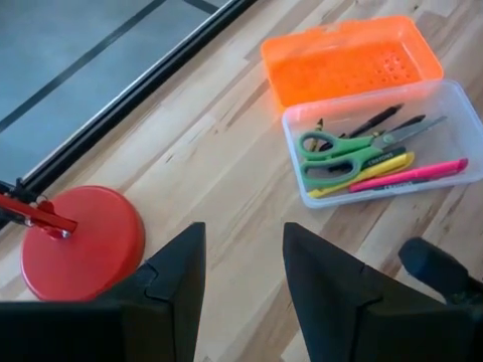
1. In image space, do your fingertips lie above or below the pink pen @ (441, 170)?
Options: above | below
below
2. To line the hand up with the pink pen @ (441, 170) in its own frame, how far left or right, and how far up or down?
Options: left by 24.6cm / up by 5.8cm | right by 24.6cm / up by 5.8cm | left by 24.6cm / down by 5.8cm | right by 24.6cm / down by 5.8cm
right by 24.6cm / down by 5.8cm
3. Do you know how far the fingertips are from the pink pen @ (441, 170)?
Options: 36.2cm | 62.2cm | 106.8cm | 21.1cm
36.2cm
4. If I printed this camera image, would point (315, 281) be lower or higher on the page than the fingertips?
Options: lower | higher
lower
